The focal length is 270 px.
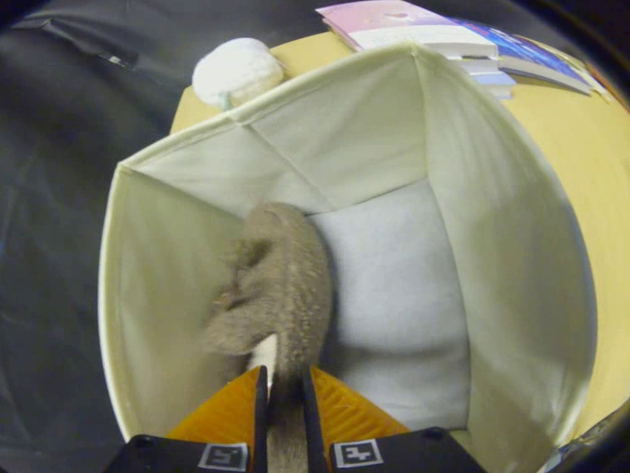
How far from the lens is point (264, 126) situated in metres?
0.133

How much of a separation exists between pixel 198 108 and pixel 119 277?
0.469 metres

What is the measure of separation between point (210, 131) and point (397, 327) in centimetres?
20.0

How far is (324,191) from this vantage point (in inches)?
8.39

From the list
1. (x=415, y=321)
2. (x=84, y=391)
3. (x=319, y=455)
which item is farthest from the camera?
(x=84, y=391)

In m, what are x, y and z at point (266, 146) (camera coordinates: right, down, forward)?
(-0.027, -0.061, 0.151)

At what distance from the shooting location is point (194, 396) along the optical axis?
0.141 metres

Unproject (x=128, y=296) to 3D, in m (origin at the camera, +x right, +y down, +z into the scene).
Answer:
(-0.107, 0.037, 0.127)

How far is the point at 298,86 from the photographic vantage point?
0.362 feet

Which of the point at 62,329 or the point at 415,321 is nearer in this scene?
the point at 415,321

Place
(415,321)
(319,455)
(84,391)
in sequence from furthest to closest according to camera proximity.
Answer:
(84,391) > (415,321) > (319,455)

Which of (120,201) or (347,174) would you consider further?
(347,174)

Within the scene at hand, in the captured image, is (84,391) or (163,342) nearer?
(163,342)

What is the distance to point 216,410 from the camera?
0.082 meters

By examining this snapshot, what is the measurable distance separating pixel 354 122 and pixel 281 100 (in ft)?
0.148

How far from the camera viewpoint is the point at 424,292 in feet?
0.651

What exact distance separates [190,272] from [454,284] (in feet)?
0.659

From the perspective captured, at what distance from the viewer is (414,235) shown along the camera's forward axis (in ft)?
0.710

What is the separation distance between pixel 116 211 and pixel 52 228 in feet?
1.160

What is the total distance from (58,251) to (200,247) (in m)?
0.349

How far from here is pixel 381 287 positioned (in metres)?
0.212

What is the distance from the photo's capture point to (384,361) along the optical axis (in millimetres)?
190

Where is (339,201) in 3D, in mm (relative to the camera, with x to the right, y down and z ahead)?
(22, -35, 233)
